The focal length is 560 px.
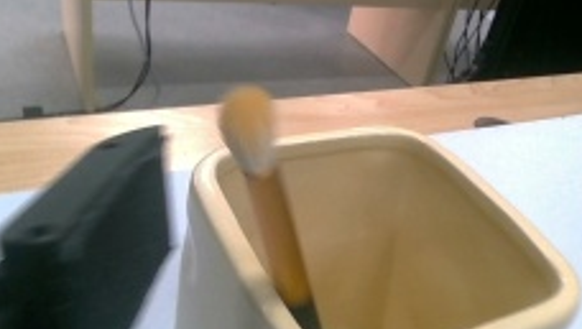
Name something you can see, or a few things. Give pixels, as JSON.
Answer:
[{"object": "wooden stick", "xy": [271, 218]}]

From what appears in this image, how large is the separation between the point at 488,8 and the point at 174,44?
1.119 m

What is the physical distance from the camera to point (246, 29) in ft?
7.321

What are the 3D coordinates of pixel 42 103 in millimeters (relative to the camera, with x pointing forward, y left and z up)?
(1627, 709, 176)

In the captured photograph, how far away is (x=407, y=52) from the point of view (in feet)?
6.719

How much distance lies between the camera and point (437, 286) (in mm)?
184

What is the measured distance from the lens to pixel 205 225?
13.6 cm

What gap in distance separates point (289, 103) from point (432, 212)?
0.943ft

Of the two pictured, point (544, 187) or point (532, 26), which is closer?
point (544, 187)

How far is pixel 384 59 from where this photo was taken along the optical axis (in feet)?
7.179

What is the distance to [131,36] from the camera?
200.8cm

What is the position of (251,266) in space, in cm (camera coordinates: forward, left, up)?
(12.2, 0.8, -2.2)

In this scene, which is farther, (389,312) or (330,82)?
(330,82)

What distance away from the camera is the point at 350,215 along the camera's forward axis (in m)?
0.189

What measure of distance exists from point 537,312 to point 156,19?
2229mm

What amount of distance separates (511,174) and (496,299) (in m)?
0.250

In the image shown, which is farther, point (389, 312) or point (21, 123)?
point (21, 123)

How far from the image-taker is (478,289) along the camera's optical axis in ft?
0.545
